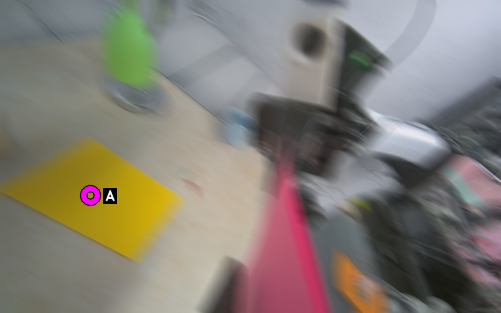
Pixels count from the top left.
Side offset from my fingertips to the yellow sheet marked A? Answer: 11.8 inches to the left
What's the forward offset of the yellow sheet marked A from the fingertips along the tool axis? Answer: 7.7 inches
